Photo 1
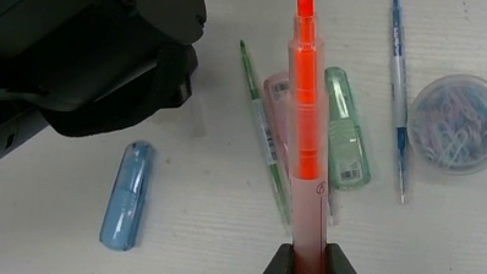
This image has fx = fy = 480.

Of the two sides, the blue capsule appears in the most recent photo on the left.
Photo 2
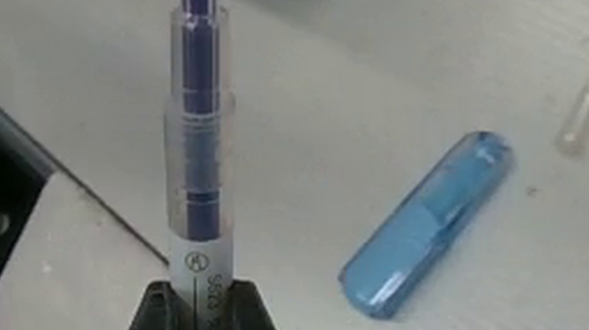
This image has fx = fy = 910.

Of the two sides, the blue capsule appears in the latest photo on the right.
